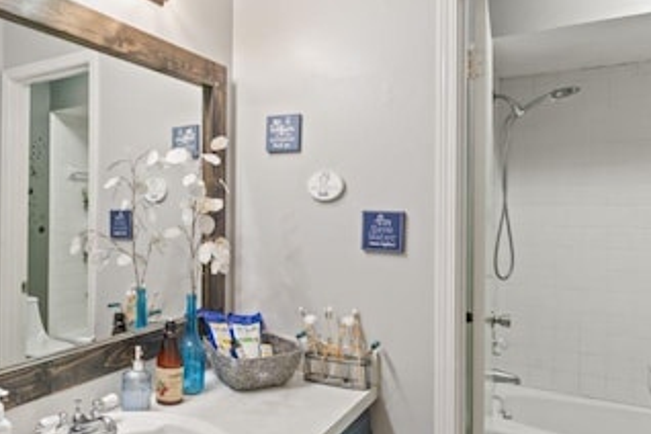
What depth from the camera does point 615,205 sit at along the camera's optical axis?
10.5ft

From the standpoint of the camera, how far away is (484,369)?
1.77 meters

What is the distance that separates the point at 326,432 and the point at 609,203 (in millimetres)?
2383

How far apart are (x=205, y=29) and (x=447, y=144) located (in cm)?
84

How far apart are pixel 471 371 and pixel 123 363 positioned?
3.31ft

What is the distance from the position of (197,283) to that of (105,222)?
425 mm

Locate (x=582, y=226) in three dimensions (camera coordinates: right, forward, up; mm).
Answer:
(1275, 3274, -41)

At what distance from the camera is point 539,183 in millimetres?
3353

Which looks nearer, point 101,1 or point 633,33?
point 101,1

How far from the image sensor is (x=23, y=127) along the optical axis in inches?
45.8

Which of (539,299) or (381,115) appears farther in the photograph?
(539,299)

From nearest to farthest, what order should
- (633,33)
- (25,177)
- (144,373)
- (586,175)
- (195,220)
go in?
1. (25,177)
2. (144,373)
3. (195,220)
4. (633,33)
5. (586,175)

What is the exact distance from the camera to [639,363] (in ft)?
10.3

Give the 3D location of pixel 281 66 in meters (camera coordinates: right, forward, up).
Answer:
(-0.16, 1.85, 0.51)

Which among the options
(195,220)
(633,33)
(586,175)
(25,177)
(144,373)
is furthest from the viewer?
(586,175)

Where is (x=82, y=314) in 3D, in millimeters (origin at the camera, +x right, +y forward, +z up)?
(-640, 1350, -258)

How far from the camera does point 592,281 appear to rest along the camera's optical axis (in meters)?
3.25

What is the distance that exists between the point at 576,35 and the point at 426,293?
1.50 meters

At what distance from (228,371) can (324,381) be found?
31 cm

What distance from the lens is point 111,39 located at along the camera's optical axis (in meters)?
1.36

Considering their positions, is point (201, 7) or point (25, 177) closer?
point (25, 177)

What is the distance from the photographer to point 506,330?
11.0ft

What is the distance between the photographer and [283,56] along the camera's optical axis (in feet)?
6.06
